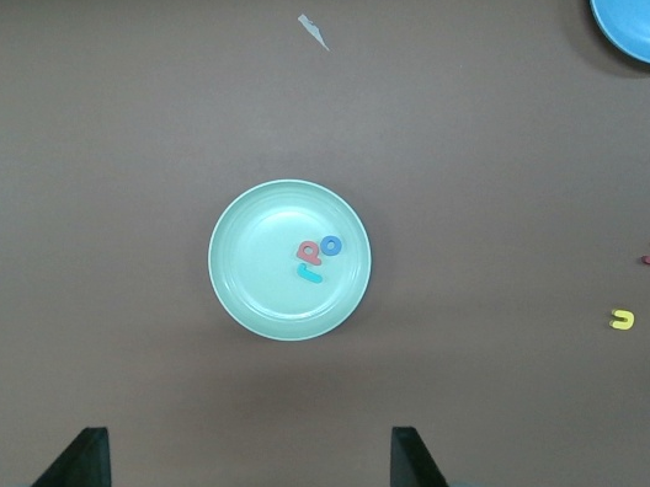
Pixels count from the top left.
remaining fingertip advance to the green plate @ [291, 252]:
438mm
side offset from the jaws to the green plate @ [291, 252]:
Right 21mm
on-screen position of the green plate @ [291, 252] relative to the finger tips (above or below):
Above
